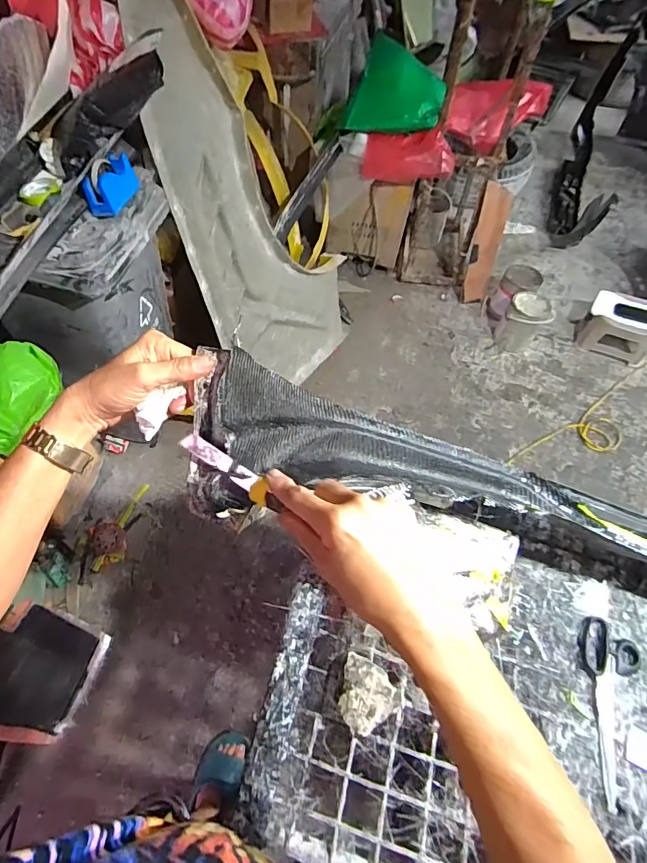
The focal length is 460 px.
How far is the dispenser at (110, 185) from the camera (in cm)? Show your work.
Opposite edges: (96, 159), (120, 212)
Physical size across the view ≈ 14.8 cm
Size in the image = √((120 − 96)² + (212 − 159)²) = 58 px
Distance from the camera = focal length × physical size ÷ size in the image = 460 × 14.8 ÷ 58 = 117.4 cm
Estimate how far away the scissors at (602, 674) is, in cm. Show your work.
Opposite edges: (582, 619), (618, 812)
Physical size across the view ≈ 28.9 cm
Size in the image = √((618 − 582)² + (812 − 619)²) = 196 px
Distance from the camera = focal length × physical size ÷ size in the image = 460 × 28.9 ÷ 196 = 67.8 cm
